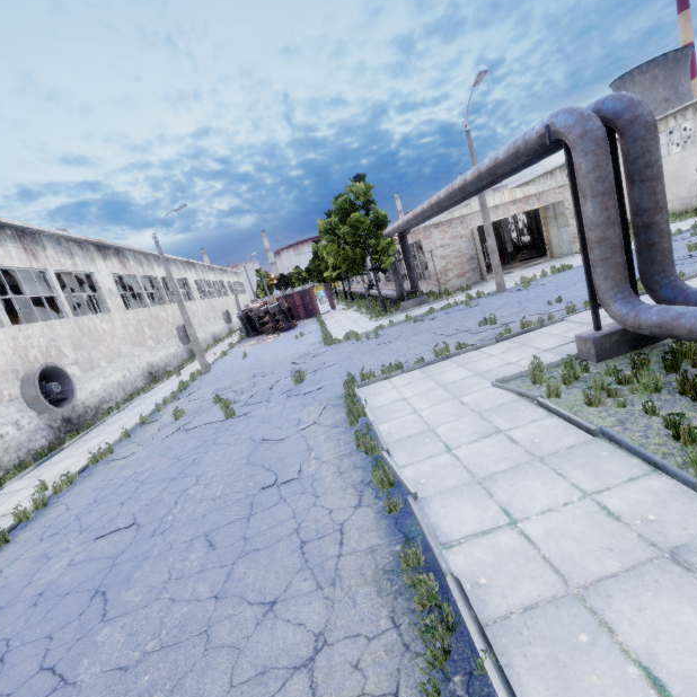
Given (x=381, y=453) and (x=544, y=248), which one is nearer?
(x=381, y=453)

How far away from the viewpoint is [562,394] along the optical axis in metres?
7.14

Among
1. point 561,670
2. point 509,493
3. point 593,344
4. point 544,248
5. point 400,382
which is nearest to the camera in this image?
point 561,670

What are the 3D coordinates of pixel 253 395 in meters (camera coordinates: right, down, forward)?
(-3.67, 1.79, 13.95)

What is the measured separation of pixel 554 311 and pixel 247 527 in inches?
481

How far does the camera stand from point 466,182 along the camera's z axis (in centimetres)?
1108

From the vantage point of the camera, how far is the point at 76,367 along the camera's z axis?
59.6 feet

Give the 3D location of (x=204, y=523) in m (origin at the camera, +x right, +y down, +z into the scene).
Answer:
(-2.57, 3.12, 6.50)

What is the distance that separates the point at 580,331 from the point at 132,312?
2666 centimetres

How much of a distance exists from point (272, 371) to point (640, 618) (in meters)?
15.9

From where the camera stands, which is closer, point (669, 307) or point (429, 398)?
point (669, 307)

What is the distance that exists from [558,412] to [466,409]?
1819 millimetres

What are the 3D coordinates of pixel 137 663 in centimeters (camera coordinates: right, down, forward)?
(-239, 357, 415)

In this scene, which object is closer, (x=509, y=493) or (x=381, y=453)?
(x=509, y=493)

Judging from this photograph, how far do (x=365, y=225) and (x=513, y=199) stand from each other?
38.1 feet

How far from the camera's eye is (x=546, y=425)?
625 cm

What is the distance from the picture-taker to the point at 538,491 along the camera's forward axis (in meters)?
4.84

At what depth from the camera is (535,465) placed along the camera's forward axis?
536 centimetres

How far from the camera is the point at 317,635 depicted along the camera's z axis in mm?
3819

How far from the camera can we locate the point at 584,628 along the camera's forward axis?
124 inches

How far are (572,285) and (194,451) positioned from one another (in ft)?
54.9

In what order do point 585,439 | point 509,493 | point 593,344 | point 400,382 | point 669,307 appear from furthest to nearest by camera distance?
point 400,382 > point 593,344 > point 669,307 > point 585,439 > point 509,493

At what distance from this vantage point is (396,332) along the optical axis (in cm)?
1801
